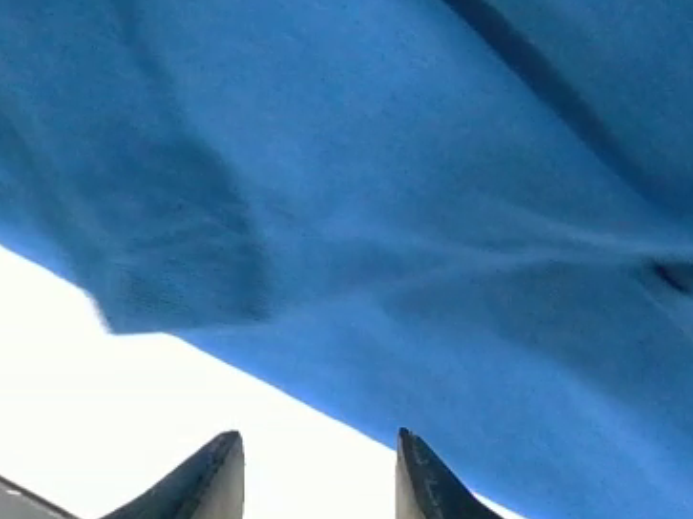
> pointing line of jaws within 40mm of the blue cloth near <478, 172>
no
